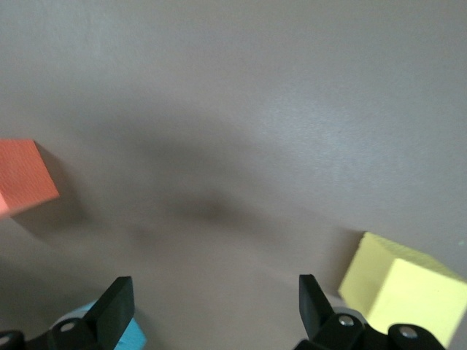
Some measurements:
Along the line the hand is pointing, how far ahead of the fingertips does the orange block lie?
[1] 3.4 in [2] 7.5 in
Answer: [1] 3.4 in
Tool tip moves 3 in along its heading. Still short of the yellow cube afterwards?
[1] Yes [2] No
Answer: [2] No
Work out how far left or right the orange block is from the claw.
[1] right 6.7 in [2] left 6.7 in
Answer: [2] left 6.7 in
